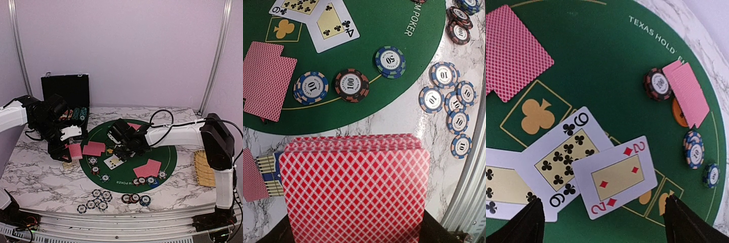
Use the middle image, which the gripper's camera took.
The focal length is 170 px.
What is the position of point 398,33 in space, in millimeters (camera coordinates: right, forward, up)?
(49, 217, 125)

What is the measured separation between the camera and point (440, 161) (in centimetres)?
23.9

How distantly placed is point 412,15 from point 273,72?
217 mm

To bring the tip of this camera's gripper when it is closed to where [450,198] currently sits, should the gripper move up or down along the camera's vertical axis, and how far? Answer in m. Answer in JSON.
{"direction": "down", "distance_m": 0.075}

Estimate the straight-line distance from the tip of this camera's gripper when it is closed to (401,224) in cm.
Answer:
3.3

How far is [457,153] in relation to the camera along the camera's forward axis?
0.776ft

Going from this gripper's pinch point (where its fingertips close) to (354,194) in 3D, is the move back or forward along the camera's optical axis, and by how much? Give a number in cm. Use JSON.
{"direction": "back", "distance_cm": 2.7}

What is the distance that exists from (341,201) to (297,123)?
0.179 metres

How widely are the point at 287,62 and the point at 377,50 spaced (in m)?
0.122

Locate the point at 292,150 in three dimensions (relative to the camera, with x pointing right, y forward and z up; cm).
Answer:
(-2.9, 6.4, -1.2)

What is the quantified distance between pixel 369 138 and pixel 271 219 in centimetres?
27.9

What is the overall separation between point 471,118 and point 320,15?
274mm

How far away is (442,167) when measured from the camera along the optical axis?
24.0 centimetres

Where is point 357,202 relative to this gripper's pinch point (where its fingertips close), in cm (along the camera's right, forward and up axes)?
(0.1, -2.6, 2.2)

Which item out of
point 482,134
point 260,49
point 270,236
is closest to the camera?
point 270,236

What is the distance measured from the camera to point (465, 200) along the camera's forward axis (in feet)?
0.818

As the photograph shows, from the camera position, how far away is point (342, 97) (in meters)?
0.212

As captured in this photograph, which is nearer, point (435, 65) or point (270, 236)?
point (270, 236)

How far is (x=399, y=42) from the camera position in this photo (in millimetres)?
219

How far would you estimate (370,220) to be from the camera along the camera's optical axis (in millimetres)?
66

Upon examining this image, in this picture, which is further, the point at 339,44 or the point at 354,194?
the point at 339,44

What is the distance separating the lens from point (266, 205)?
0.757 ft

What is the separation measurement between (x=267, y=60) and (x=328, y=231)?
9.08 inches

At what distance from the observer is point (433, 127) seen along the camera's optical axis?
0.766ft

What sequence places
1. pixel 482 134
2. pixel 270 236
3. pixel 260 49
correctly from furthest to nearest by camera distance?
pixel 482 134
pixel 260 49
pixel 270 236

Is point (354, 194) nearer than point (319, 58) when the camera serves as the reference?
Yes

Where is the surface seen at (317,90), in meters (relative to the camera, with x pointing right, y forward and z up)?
(-0.058, 0.205, 0.040)
